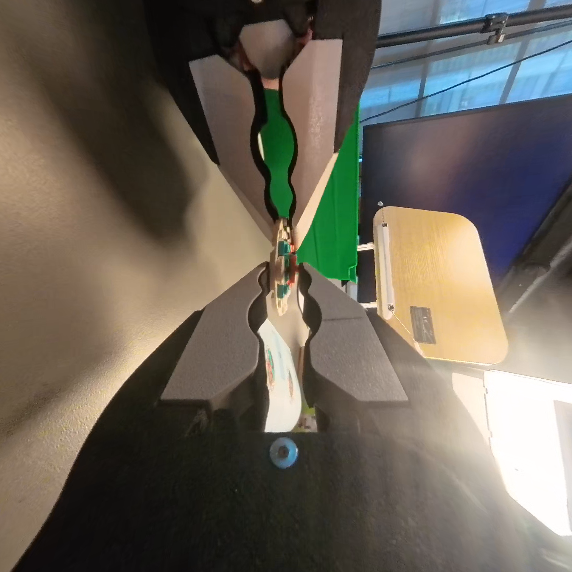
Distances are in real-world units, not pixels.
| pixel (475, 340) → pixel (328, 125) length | 496 mm |
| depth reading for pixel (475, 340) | 440 mm |
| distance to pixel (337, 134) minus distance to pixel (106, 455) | 61 mm |
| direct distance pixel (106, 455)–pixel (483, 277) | 631 mm |
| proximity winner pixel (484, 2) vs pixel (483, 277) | pixel (483, 277) |
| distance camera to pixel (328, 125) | 112 mm |
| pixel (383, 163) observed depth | 1217 mm |
